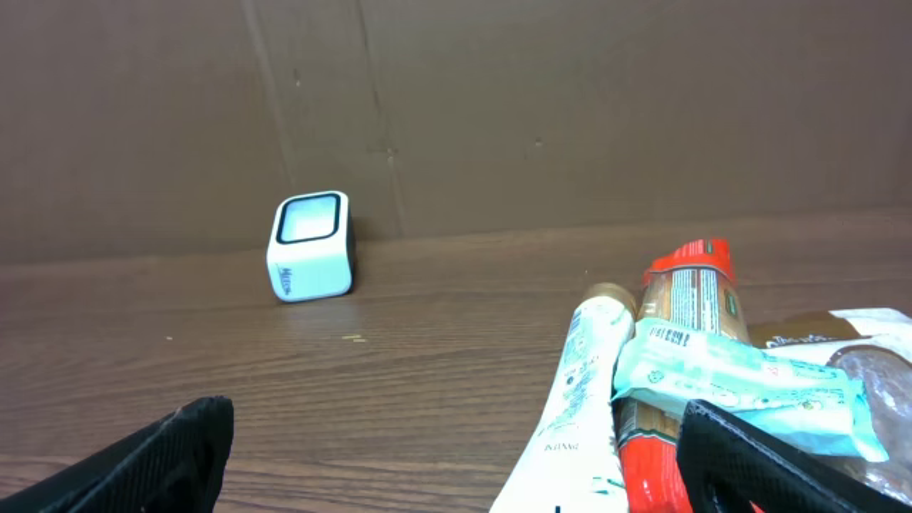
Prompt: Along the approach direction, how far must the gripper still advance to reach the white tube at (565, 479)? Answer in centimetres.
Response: 10.0cm

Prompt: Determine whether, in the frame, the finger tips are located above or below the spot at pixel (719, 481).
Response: above

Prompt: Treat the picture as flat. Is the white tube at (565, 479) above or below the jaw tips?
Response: below

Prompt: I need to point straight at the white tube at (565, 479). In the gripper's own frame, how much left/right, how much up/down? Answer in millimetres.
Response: right: 59mm; down: 137mm

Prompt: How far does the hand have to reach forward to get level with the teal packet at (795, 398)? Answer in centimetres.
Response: 11.6cm

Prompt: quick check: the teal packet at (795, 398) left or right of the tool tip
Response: right

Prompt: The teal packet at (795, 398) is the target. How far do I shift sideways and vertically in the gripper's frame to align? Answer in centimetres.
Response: right: 17.9cm; down: 9.7cm

